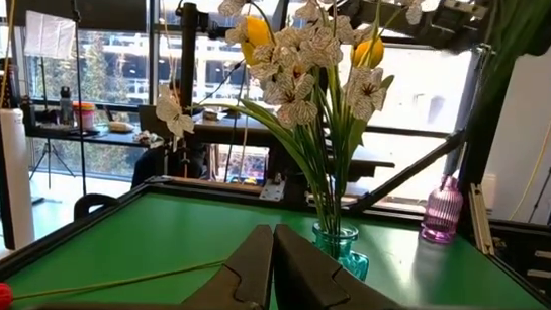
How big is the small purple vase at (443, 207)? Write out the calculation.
Real size ≈ 13.9 cm
Edges: (434, 243), (451, 177)
Size in pixels = √((451 − 434)² + (243 − 177)²) = 68 px
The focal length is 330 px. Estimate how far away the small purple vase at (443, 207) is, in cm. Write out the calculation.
Distance = focal length × real size ÷ size in pixels = 330 × 13.9 ÷ 68 = 67.5 cm
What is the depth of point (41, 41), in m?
2.979
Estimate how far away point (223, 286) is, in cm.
6.4
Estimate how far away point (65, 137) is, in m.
2.043
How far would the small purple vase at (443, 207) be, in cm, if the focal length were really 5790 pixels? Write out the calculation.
Distance = focal length × real size ÷ size in pixels = 5790 × 13.9 ÷ 68 = 1183.5 cm
